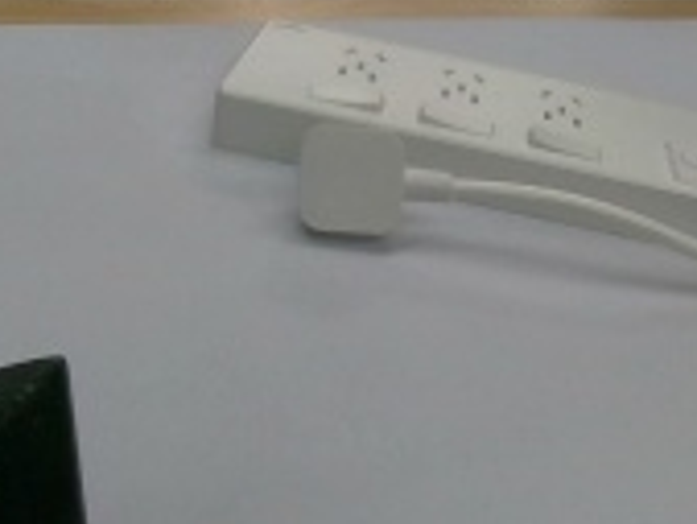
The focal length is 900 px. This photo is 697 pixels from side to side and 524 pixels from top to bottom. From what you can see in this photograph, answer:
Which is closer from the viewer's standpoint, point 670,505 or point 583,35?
point 670,505

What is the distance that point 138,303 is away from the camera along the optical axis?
10.91 inches

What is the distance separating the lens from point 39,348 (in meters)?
0.254

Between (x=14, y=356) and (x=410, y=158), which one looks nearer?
(x=14, y=356)

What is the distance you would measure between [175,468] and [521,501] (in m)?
0.090

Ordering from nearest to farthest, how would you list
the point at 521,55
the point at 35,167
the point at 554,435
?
1. the point at 554,435
2. the point at 35,167
3. the point at 521,55

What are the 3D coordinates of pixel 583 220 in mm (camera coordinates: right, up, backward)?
(92, 16, -351)

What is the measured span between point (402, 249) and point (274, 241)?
46mm

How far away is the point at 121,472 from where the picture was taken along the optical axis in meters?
0.221

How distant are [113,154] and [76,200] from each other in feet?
0.113

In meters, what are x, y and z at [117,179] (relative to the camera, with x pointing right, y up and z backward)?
(-0.084, 0.029, -0.333)

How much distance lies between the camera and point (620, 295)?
321 millimetres

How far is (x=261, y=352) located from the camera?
26.6 centimetres

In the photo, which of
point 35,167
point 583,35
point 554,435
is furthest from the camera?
point 583,35

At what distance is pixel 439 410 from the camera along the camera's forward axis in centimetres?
25.6

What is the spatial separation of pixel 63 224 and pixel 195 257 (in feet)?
0.152

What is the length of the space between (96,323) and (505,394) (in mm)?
123

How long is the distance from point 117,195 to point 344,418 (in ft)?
0.427

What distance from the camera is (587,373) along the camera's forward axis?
280 mm

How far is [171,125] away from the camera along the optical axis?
375mm

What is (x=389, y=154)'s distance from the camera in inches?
12.22

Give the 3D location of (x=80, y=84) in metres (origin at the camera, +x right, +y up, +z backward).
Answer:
(-0.114, 0.074, -0.392)
